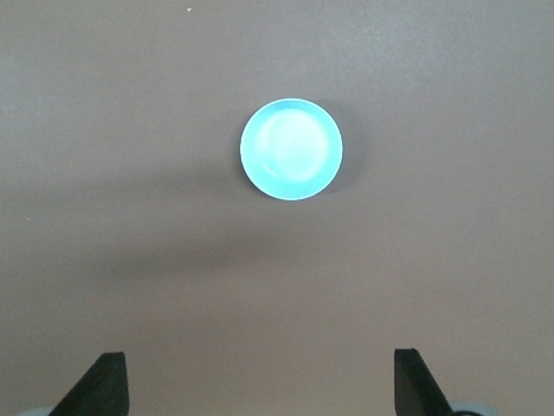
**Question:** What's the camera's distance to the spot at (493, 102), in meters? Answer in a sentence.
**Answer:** The range from the camera to the spot at (493, 102) is 0.55 m.

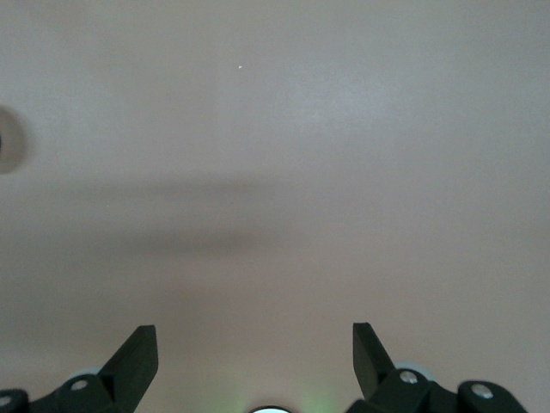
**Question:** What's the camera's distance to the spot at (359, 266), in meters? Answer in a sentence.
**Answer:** The range from the camera to the spot at (359, 266) is 0.63 m.

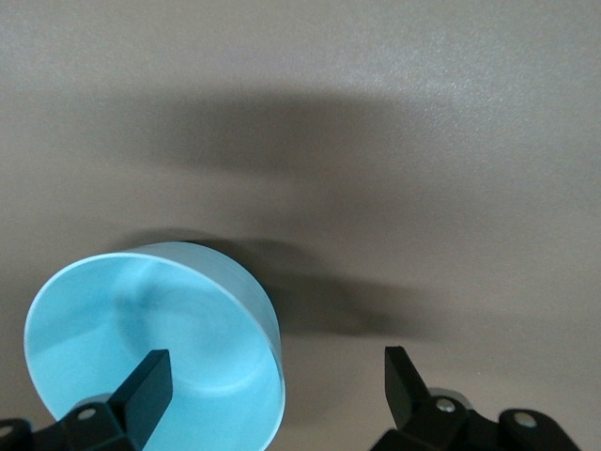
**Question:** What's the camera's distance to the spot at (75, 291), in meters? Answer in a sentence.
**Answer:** The range from the camera to the spot at (75, 291) is 0.18 m.

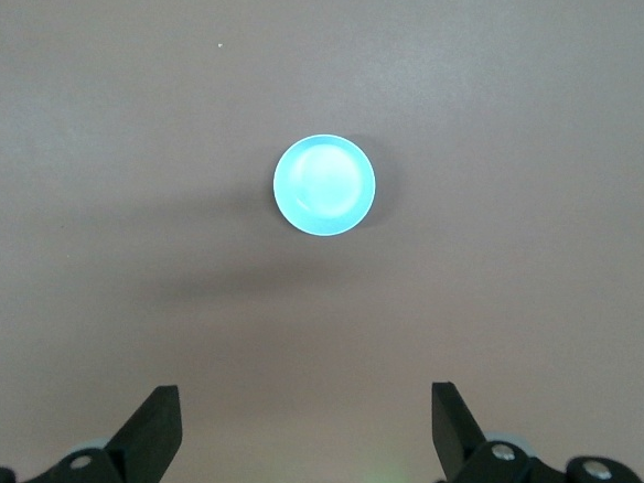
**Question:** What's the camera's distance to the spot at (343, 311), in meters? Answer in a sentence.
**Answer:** The range from the camera to the spot at (343, 311) is 0.59 m.

